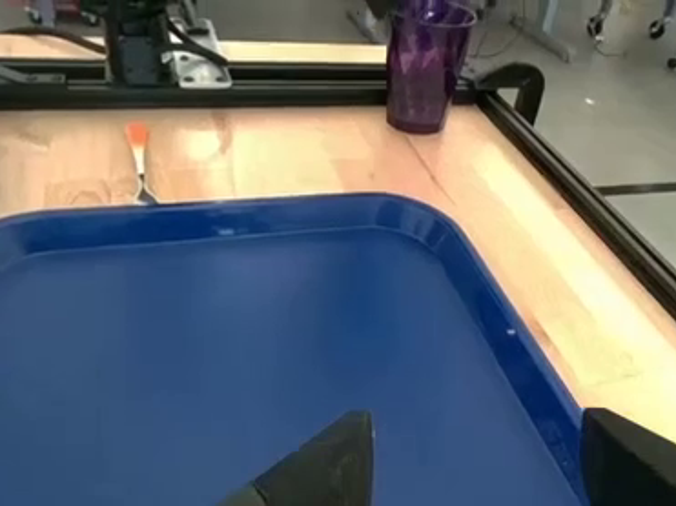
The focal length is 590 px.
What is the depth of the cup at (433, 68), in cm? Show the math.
Actual size ≈ 7.4 cm
Edge pixels: (386, 62), (460, 72)
Apparent size = sqrt((460 - 386)^2 + (72 - 62)^2) = 75 px
Distance = focal length * actual size / apparent size = 590 * 7.4 / 75 = 58.2 cm
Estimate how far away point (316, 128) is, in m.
0.587
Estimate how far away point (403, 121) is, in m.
0.601
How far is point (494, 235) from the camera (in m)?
0.497
